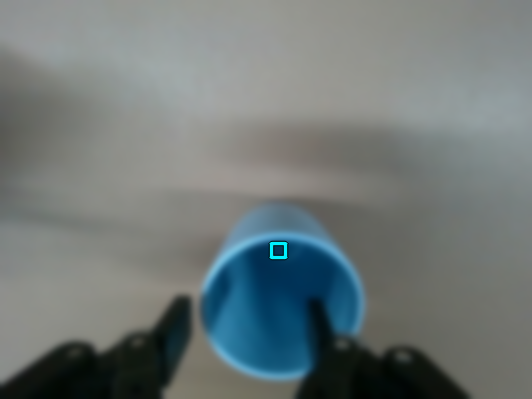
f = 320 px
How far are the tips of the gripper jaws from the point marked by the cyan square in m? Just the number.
0.096

